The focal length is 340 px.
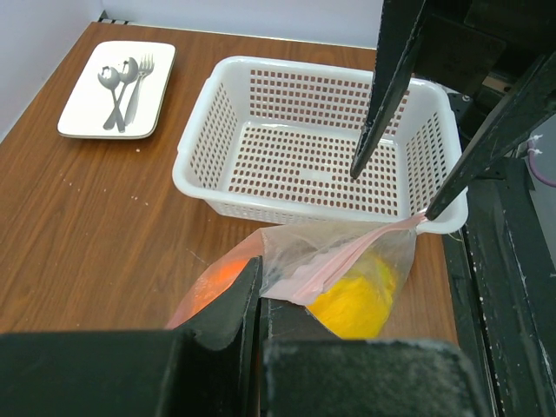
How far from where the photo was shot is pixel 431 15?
6.30 inches

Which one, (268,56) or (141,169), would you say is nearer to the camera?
(141,169)

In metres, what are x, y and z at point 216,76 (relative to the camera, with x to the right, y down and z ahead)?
(-0.098, -0.197, 0.492)

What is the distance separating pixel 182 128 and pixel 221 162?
12.6 centimetres

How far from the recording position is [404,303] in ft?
1.420

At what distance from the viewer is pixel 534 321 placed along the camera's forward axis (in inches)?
16.61

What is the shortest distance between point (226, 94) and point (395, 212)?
313mm

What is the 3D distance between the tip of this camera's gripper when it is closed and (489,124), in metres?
0.123

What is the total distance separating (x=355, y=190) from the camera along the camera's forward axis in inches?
20.52

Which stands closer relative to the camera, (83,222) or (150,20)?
(83,222)

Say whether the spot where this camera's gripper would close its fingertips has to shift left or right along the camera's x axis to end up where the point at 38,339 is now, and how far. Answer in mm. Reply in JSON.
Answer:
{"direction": "left", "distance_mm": 16}

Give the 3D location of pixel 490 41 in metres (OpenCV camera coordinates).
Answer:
(0.093, -0.076, 0.151)

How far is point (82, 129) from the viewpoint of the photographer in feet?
1.764

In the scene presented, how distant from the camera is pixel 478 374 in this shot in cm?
39.5

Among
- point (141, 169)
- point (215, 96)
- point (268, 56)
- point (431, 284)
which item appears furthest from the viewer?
point (268, 56)

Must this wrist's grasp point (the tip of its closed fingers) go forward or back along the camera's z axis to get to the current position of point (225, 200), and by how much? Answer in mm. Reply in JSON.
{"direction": "forward", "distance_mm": 234}

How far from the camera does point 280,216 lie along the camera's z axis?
442 millimetres

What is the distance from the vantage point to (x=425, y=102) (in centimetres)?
51.1

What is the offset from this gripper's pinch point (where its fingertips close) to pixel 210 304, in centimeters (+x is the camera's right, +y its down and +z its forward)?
(-1.2, 0.1, -5.5)

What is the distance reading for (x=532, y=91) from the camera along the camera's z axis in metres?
0.142

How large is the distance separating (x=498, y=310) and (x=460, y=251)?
0.294ft

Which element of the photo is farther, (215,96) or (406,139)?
(406,139)

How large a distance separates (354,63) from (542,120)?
0.609m

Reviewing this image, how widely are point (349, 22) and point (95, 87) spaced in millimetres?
543

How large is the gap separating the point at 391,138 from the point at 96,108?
504mm

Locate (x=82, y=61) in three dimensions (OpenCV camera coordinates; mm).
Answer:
(-399, -297, 662)

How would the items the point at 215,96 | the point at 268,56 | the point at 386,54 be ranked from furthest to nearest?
1. the point at 268,56
2. the point at 215,96
3. the point at 386,54
